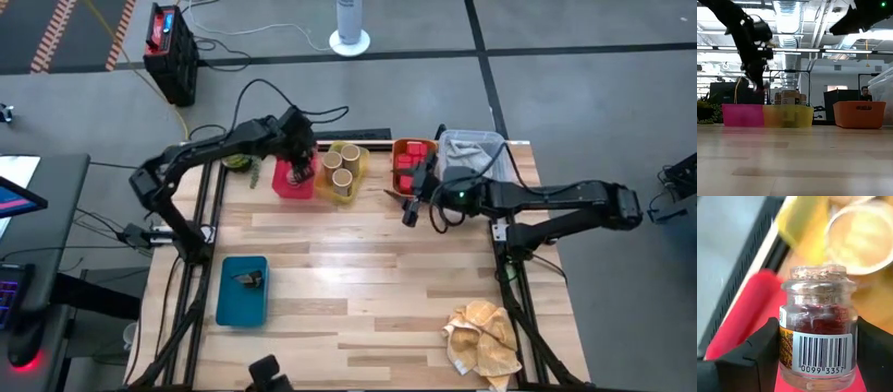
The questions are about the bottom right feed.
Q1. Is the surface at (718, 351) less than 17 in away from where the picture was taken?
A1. Yep

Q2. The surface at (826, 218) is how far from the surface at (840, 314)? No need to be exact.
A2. 9 in

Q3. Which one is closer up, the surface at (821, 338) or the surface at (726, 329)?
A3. The surface at (821, 338)

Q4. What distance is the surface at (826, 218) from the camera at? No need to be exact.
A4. 10 in

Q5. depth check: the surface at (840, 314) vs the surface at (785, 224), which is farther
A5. The surface at (785, 224)

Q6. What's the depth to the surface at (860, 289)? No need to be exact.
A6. 9 in

